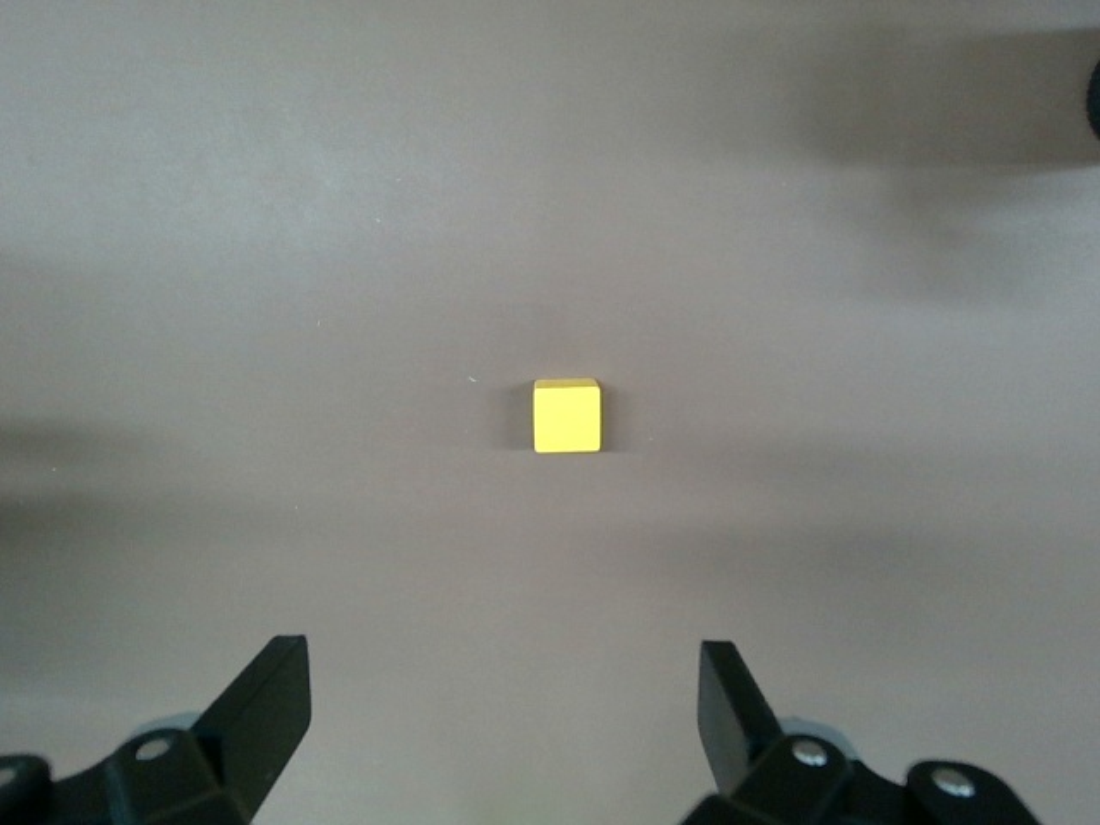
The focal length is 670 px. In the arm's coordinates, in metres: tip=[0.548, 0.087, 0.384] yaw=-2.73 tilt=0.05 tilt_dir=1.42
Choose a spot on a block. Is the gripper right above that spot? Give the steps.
Block: at (568, 416)
Spot straight below the gripper: (548, 421)
Error right in the image: about 0.015 m
Error up in the image: about 0.004 m
Image right, in the arm's axes = (cos(yaw), sin(yaw)) = (cos(-2.73), sin(-2.73)) = (-0.916, -0.400)
Image up, in the arm's axes = (-sin(yaw), cos(yaw)) = (0.400, -0.916)
Move = error right * image right + error up * image up = 0.015 * (-0.916, -0.400) + 0.004 * (0.400, -0.916) = (-0.012, -0.010) m
Goal = tip + move = (0.548, 0.087) + (-0.012, -0.010) = (0.536, 0.077) m
Length of the move = sqrt((-0.012)^2 + (-0.010)^2) = 0.016 m
Lined up (within 0.02 m)? 0.016 < 0.02, so yes
